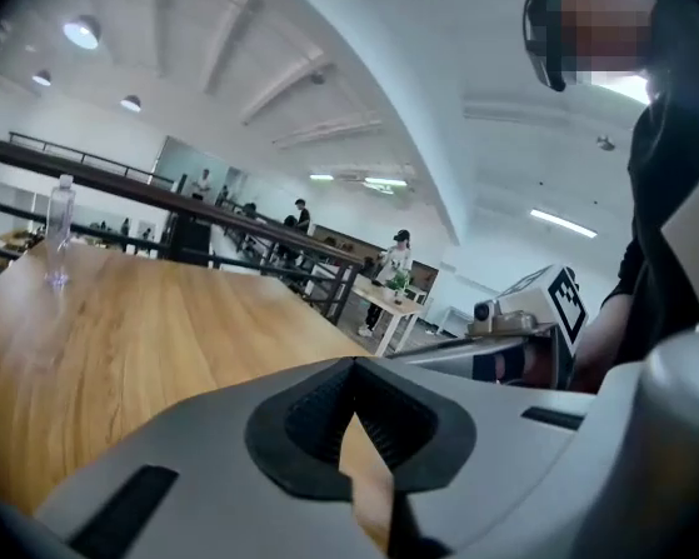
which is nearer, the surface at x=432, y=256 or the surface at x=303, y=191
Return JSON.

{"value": "surface at x=432, y=256"}

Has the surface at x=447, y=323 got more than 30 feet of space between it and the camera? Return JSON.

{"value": false}

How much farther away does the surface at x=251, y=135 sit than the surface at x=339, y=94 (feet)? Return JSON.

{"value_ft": 4.9}

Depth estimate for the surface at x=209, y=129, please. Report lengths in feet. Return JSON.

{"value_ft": 9.3}

